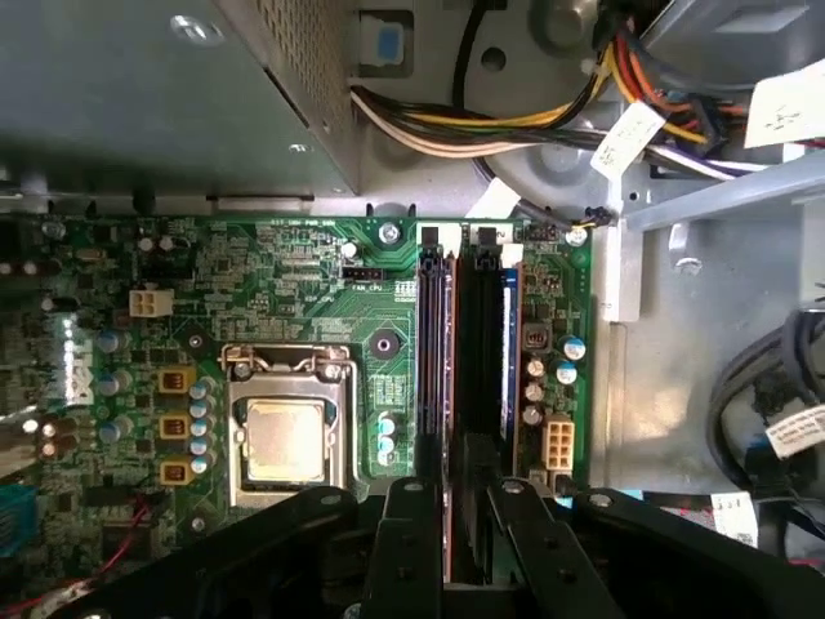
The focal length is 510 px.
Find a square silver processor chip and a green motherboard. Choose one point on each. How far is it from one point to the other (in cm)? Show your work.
Square silver processor chip: pixel (285, 428), depth: about 19.8 cm
Green motherboard: pixel (213, 366), depth: about 20.1 cm
Gap across the image: about 3.8 cm
Depth gap = 20.1 - 19.8 = 0.3 cm
Straight-line distance = sqrt(gap across the image^2 + depth gap^2) = sqrt(3.8^2 + 0.3^2) = 3.8 cm
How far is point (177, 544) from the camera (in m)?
0.207
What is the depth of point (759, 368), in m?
0.203
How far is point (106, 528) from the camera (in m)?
0.206
